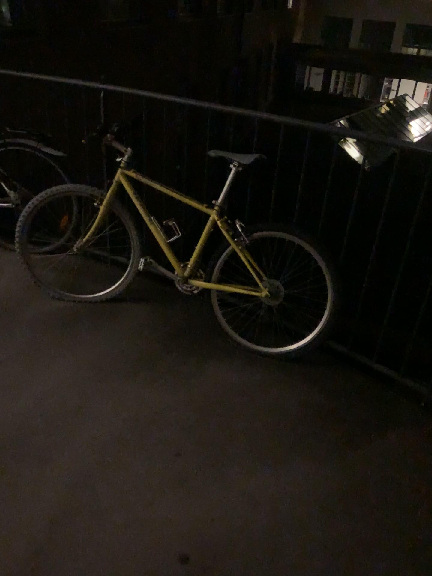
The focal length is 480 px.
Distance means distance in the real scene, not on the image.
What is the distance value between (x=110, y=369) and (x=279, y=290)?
0.85 metres

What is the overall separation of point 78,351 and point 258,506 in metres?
1.08

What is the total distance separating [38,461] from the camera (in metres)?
1.69

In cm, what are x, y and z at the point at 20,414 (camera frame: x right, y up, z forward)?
(-76, -51, 187)

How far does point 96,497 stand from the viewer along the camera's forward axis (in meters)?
1.58

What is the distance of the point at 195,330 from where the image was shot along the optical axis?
7.85 ft

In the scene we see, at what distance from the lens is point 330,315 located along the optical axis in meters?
2.16

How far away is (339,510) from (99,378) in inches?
42.7

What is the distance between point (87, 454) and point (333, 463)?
88 centimetres

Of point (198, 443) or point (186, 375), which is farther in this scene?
point (186, 375)

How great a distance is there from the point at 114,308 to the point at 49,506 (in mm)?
1135

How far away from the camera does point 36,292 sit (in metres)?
2.63

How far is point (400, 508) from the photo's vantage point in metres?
1.60

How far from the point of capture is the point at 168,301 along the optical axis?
8.53ft

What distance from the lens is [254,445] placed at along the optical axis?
70.7 inches

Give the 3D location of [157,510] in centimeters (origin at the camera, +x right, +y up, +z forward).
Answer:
(-19, -74, 155)

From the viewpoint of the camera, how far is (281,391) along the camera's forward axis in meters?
2.06

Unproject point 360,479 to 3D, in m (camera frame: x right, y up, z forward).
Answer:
(0.51, -0.69, 1.69)

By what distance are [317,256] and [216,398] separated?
75 cm
